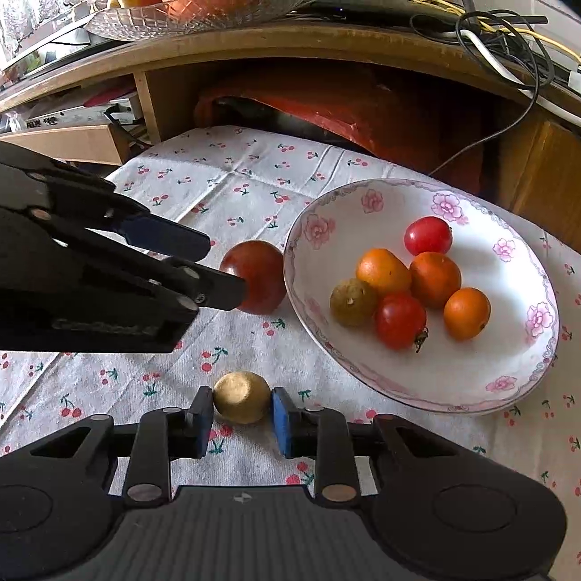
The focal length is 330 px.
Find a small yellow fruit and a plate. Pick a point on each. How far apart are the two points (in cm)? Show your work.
Small yellow fruit: at (242, 397), depth ~ 14.3 cm
Plate: at (466, 376), depth ~ 15.2 cm
Gap across the image ~ 12.4 cm
Depth gap = 15.2 - 14.3 = 0.9 cm
Total distance = sqrt(gap across the image**2 + depth gap**2) = sqrt(12.4**2 + 0.9**2) = 12.4 cm
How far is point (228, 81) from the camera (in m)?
0.341
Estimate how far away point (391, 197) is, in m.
0.226
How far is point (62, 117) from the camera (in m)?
0.405
